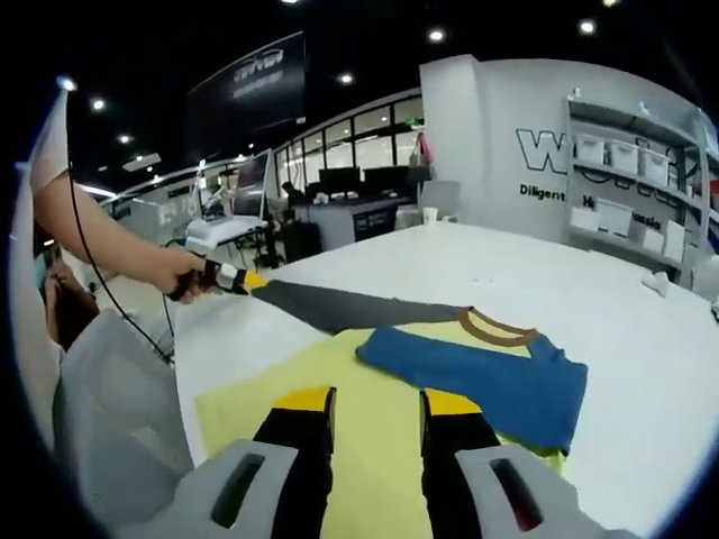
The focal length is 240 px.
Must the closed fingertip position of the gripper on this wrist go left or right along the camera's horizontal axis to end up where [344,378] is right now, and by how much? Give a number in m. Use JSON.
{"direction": "left", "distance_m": 0.046}

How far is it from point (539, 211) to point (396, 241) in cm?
213.0

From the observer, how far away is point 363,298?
1.533 ft

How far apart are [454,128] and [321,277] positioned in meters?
2.499

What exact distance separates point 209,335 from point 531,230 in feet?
9.071

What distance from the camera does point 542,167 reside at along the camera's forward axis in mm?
1802

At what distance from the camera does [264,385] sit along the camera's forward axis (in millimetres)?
265

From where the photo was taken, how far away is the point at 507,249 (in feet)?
2.305

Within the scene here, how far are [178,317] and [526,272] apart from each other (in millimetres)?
878

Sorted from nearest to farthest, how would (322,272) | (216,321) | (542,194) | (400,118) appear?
(216,321)
(322,272)
(542,194)
(400,118)

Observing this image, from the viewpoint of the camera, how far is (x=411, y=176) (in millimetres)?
2508

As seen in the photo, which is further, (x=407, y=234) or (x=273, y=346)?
(x=407, y=234)

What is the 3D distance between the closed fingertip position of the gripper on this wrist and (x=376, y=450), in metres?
0.119

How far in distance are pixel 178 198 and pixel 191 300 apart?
277.53 inches

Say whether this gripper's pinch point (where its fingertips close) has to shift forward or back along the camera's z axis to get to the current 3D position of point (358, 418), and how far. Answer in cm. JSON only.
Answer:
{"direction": "forward", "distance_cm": 9.4}

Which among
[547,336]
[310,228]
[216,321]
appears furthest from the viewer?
[310,228]

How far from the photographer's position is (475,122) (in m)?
1.930

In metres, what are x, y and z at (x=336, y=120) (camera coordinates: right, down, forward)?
(-0.762, -3.395, 4.155)

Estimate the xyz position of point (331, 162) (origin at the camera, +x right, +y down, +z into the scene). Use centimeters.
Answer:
(-89.1, -262.2, 471.8)

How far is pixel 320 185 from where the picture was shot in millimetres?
2678

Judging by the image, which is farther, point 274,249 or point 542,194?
point 542,194

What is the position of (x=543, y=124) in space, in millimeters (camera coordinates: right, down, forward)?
(1770, -1638, 1577)

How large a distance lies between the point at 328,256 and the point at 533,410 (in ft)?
2.161

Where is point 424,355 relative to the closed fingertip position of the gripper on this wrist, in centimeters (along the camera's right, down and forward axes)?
(5.6, 4.1, 17.0)

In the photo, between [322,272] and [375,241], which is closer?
[322,272]

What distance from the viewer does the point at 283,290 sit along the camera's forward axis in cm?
52.4

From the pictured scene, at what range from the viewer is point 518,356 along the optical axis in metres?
0.270
